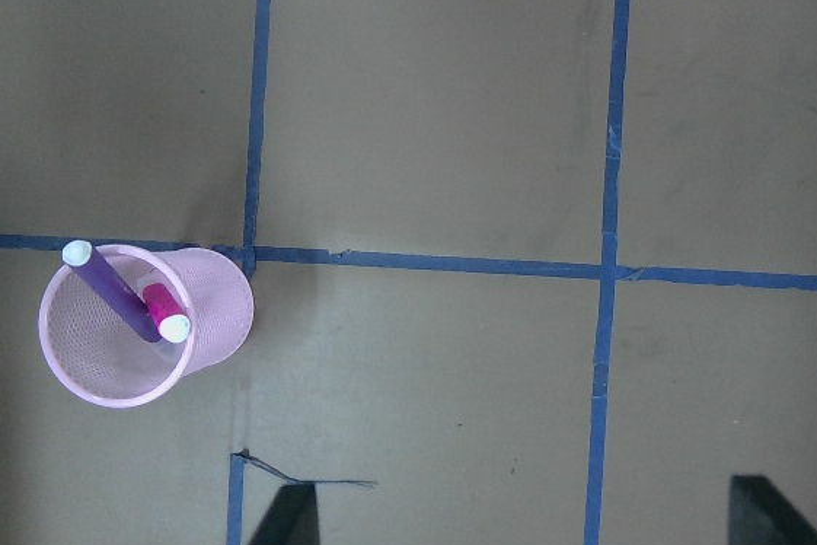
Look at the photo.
Operator: sideways offset the purple pen seen at x=79, y=254 vs gripper
(Unit: mm)
Robot: left 192
Operator: How far do you have to raise or lower the gripper, in its own frame, to point straight at the purple pen seen at x=79, y=254? (Unit: mm)
Robot: up 39
Operator: I need to know whether the pink pen seen at x=172, y=324 is less than 100 mm from the hand's fingertips. Answer yes or no.
Robot: No
Operator: How far ahead of your fingertips is the purple pen seen at x=79, y=254, counting only the way the gripper faces? (Unit: mm)
Robot: 157
